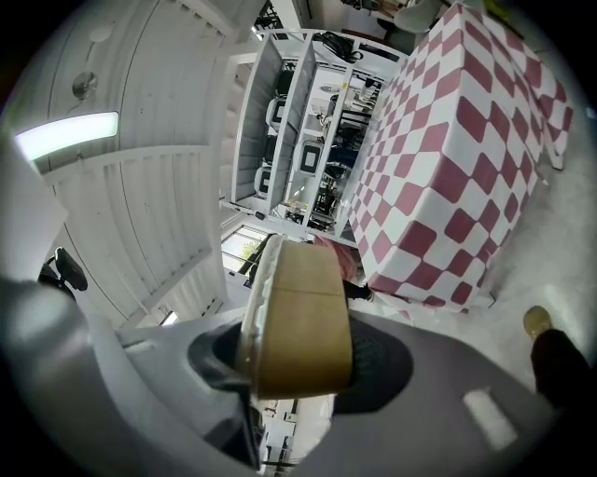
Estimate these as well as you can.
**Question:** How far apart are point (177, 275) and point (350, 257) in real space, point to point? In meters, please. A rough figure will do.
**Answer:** 2.4 m

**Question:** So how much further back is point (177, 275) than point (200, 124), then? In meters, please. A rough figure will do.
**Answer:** 0.5 m

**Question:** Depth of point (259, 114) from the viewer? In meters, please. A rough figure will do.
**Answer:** 1.0 m

